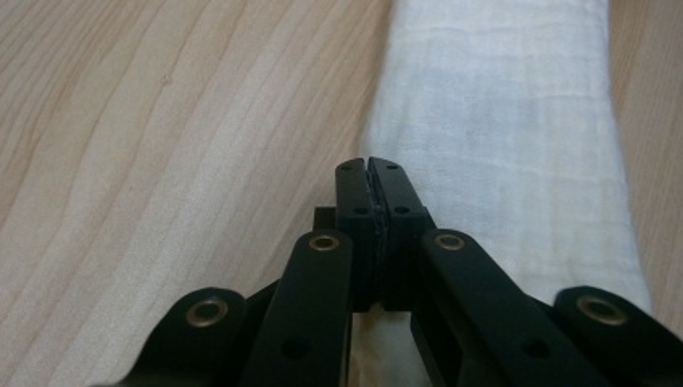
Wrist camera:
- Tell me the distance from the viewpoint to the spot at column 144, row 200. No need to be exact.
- Roughly 0.11 metres.
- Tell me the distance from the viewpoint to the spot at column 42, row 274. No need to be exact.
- Roughly 0.10 metres.
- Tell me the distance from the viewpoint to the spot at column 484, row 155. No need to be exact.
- Roughly 0.11 metres.
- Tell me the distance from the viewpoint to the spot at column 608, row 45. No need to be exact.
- Roughly 0.14 metres.
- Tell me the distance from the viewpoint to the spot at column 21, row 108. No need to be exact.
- Roughly 0.12 metres.
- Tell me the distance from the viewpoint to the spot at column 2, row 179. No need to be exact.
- Roughly 0.11 metres.
